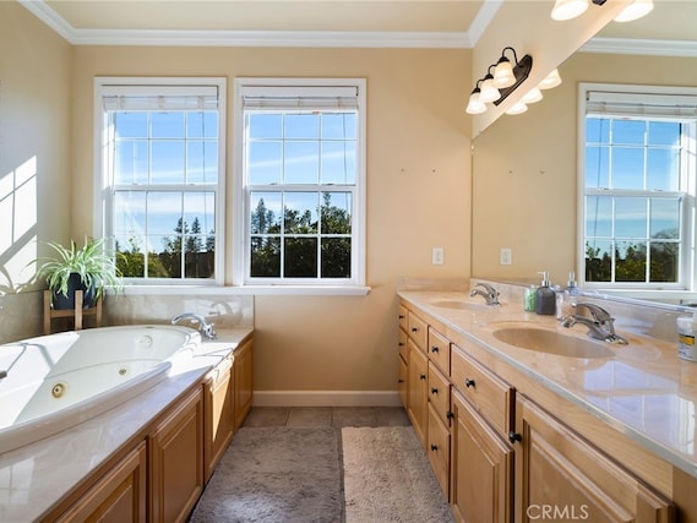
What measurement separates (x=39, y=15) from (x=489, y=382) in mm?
3332

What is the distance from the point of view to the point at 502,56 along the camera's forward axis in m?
1.87

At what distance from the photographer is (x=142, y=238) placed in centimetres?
247

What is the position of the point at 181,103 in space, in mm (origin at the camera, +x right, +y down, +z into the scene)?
(-1224, -1157, 2404)

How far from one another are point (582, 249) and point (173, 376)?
182 cm

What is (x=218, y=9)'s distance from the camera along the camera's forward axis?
6.93 feet

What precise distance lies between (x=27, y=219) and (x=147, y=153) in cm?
86

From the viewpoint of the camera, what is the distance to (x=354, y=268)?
8.12 ft

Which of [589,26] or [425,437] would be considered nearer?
[589,26]

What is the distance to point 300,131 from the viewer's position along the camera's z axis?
2.49m

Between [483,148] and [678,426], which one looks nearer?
[678,426]

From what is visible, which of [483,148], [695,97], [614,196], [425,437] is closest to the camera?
[695,97]

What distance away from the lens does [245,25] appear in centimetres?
227

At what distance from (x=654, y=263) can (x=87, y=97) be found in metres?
3.43

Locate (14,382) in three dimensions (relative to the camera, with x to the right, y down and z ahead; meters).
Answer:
(-1.69, 0.61, 1.63)

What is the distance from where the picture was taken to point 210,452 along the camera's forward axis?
155 cm

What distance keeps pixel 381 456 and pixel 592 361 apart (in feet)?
4.26

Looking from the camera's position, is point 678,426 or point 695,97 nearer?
point 678,426

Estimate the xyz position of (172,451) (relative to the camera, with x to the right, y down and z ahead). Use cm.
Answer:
(-64, 69, 119)

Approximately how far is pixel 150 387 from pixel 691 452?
58.0 inches

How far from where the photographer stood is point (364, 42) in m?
2.39

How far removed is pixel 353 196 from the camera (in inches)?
98.1

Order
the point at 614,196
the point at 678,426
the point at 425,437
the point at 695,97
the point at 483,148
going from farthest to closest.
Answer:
1. the point at 483,148
2. the point at 425,437
3. the point at 614,196
4. the point at 695,97
5. the point at 678,426
